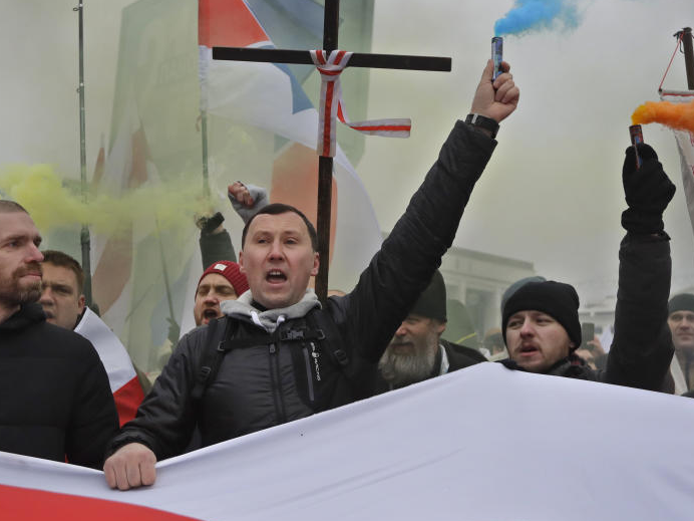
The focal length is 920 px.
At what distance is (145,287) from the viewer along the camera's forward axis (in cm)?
1242

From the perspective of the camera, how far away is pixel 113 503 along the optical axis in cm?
225

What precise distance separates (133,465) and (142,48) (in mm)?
15360

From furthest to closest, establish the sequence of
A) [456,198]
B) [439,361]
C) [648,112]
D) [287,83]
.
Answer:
[287,83]
[439,361]
[648,112]
[456,198]

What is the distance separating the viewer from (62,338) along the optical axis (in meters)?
2.73

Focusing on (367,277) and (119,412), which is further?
(119,412)

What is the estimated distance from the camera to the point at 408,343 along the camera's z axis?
4409 millimetres

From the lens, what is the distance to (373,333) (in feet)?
8.56

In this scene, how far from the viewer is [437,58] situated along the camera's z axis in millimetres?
4704

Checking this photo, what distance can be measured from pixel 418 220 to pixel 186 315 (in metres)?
3.97

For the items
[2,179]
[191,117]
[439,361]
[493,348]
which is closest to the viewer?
[439,361]

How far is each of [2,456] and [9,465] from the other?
3 centimetres

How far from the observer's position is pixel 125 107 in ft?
46.6

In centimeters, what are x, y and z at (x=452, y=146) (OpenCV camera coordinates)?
(30, -33, 267)

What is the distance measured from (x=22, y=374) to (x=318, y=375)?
0.85 metres

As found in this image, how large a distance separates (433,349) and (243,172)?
7573 mm

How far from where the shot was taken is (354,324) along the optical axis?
268cm

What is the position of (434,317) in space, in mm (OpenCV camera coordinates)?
(428, 279, 4536)

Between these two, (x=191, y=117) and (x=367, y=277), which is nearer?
(x=367, y=277)

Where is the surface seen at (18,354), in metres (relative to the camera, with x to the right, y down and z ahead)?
(-0.95, 0.27, 2.63)

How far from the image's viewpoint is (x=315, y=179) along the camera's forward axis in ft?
34.6

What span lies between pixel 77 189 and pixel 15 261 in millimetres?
9298
